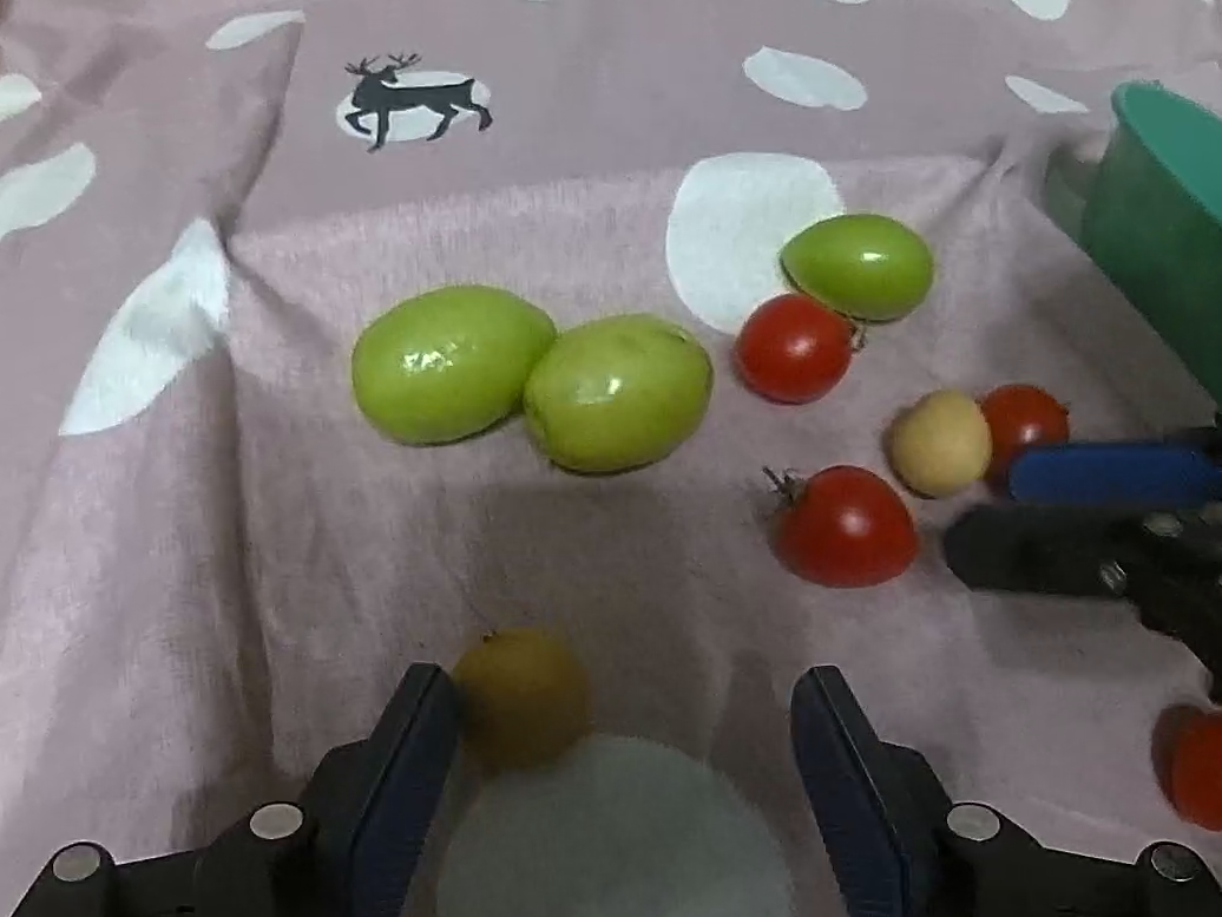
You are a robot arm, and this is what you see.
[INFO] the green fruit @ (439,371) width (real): 0.035 meters
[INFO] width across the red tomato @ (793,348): 0.029 meters
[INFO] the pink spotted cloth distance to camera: 0.124 meters
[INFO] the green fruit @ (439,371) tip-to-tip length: 0.049 meters
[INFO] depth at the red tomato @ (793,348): 0.181 meters
